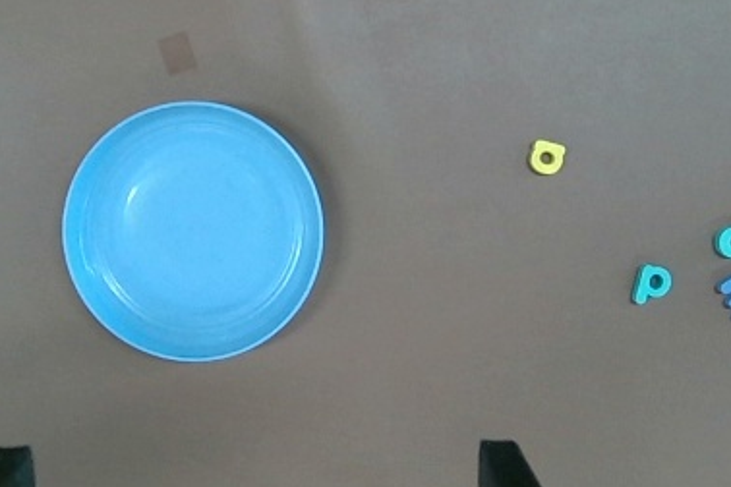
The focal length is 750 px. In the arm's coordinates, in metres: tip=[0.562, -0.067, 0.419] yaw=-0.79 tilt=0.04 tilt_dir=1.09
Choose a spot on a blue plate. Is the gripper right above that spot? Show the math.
Blue plate: pixel (192, 225)
Spot straight below the gripper: (301, 227)
Error right in the image ≈ -0.085 m
Error up in the image ≈ 0.002 m
Image right, in the arm's axes = (cos(yaw), sin(yaw)) = (cos(-0.79), sin(-0.79)) = (0.704, -0.710)
Image up, in the arm's axes = (-sin(yaw), cos(yaw)) = (0.710, 0.704)
Move = error right × image right + error up × image up = -0.085 × (0.704, -0.710) + 0.002 × (0.710, 0.704) = (-0.058, 0.062) m
Target = tip + move = (0.562, -0.067) + (-0.058, 0.062) = (0.504, -0.005) m
Length of the move = √((-0.058)² + 0.062²) = 0.085 m
Lined up (within 0.02 m)? 0.085 ≥ 0.02, so no
